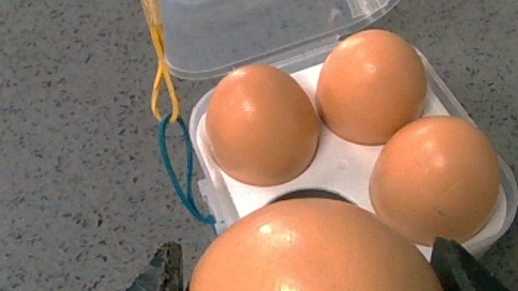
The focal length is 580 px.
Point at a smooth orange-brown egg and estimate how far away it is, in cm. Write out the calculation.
Pixel: (264, 125)
Endpoints: (261, 65), (261, 184)
Apparent span = 184 − 65 = 119 px
Actual span ≈ 4.3 cm
Depth = focal length × actual span ÷ apparent span = 580 × 4.3 ÷ 119 = 21.0 cm
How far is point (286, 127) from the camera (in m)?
0.202
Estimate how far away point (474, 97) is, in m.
0.272
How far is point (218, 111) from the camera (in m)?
0.205
